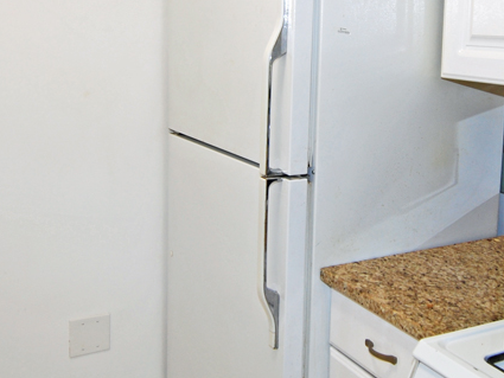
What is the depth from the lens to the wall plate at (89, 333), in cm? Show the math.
Opposite edges: (108, 315), (69, 357)
True size parallel to the image plane ≈ 18.5 cm
Size in pixels = sqrt((108 - 69)^2 + (357 - 315)^2) = 57 px
Focal length ≈ 670 px
Depth = focal length * true size / size in pixels = 670 * 18.5 / 57 = 217.5 cm
